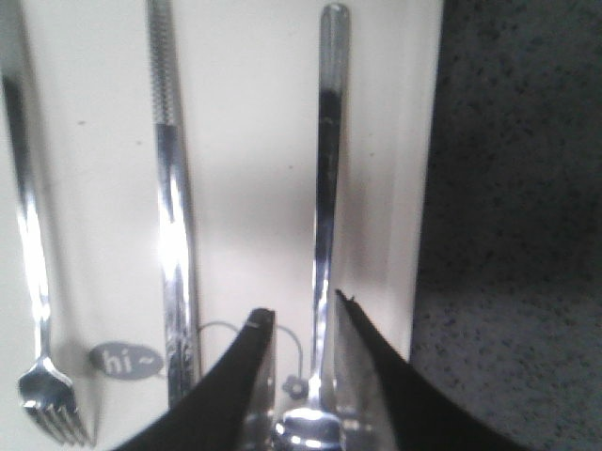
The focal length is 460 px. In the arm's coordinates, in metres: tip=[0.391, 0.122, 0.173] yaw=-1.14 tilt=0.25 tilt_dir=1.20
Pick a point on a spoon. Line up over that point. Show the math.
Spoon: at (306, 427)
Spot straight below the gripper: (334, 272)
Gap right in the picture ≈ -0.012 m
Gap up in the picture ≈ -0.065 m
Picture right, in the arm's axes = (cos(yaw), sin(yaw)) = (cos(-1.14), sin(-1.14)) = (0.418, -0.909)
Picture up, in the arm's axes = (-sin(yaw), cos(yaw)) = (0.909, 0.418)
Move = gap right · picture right + gap up · picture up = -0.012 · (0.418, -0.909) + (-0.065) · (0.909, 0.418) = (-0.064, -0.016) m
Target = tip + move = (0.391, 0.122) + (-0.064, -0.016) = (0.327, 0.106) m
Distance to move = √((-0.064)² + (-0.016)²) = 0.066 m
Lined up before moving (within 0.02 m)? 0.066 ≥ 0.02, so no
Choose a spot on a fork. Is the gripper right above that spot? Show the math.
Fork: at (47, 390)
Spot straight below the gripper: (334, 272)
Gap right in the picture ≈ -0.111 m
Gap up in the picture ≈ -0.046 m
Picture right, in the arm's axes = (cos(yaw), sin(yaw)) = (cos(-1.14), sin(-1.14)) = (0.418, -0.909)
Picture up, in the arm's axes = (-sin(yaw), cos(yaw)) = (0.909, 0.418)
Move = gap right · picture right + gap up · picture up = -0.111 · (0.418, -0.909) + (-0.046) · (0.909, 0.418) = (-0.088, 0.082) m
Target = tip + move = (0.391, 0.122) + (-0.088, 0.082) = (0.303, 0.204) m
Distance to move = √((-0.088)² + 0.082²) = 0.120 m
Lined up (within 0.02 m)? 0.120 ≥ 0.02, so no
